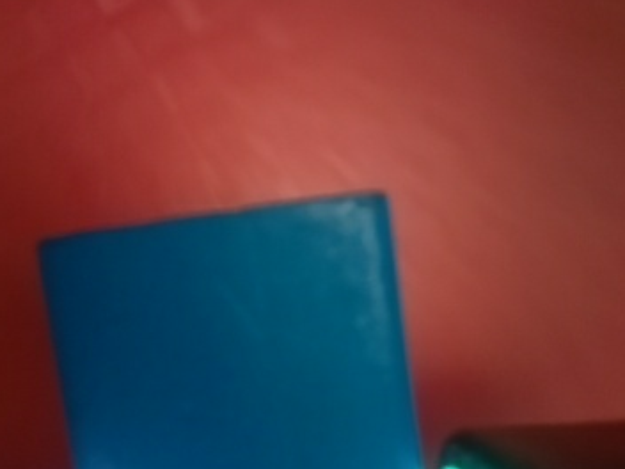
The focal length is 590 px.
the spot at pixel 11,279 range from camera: 7.9 cm
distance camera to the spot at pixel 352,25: 8.7 cm
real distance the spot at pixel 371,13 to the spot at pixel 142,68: 3.3 cm
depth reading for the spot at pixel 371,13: 8.7 cm
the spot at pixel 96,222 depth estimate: 8.1 cm
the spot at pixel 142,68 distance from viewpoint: 8.2 cm
